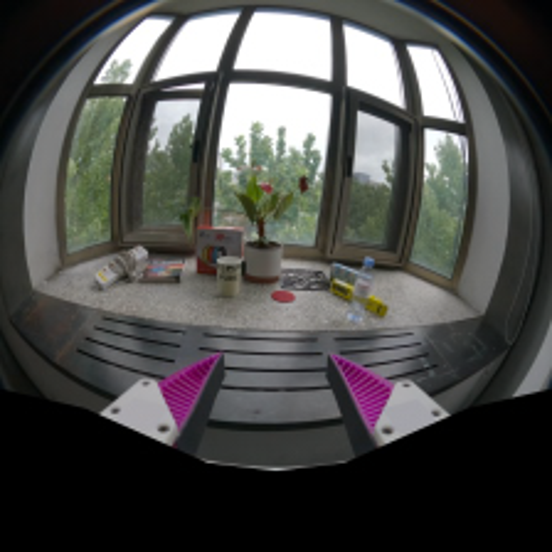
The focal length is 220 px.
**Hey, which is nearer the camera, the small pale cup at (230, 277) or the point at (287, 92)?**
The closer one is the small pale cup at (230, 277).

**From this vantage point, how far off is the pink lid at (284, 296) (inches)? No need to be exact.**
Approximately 32 in.

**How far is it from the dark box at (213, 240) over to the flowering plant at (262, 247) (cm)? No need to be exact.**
The distance is about 22 cm.

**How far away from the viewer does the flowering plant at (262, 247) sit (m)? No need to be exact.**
That's 0.93 m.

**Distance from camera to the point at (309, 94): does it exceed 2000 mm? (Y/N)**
N.

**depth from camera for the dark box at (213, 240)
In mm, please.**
900 mm or so.

